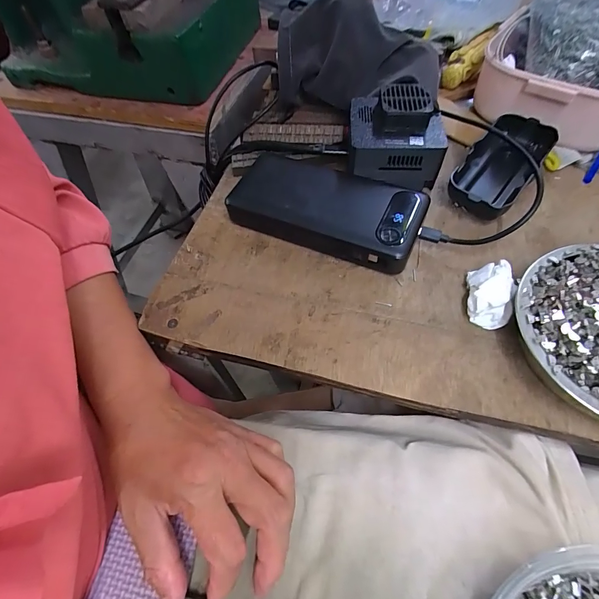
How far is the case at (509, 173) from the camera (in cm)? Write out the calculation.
Edges: (535, 119), (465, 211)
Physical size ≈ 9.7 cm
Apparent size = √((535 − 465)² + (211 − 119)²) = 116 px
Focal length ≈ 360 px
Depth = focal length × physical size / apparent size = 360 × 9.7 / 116 = 30.1 cm
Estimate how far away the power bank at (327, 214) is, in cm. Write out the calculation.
Edges: (238, 181), (417, 237)
Physical size ≈ 15.3 cm
Apparent size = √((417 − 238)² + (237 − 181)²) = 188 px
Depth = focal length × physical size / apparent size = 360 × 15.3 / 188 = 29.3 cm
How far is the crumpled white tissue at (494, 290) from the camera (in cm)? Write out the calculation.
Edges: (491, 262), (490, 330)
Physical size ≈ 4.6 cm
Apparent size = √((491 − 490)² + (330 − 262)²) = 68 px
Depth = focal length × physical size / apparent size = 360 × 4.6 / 68 = 24.4 cm
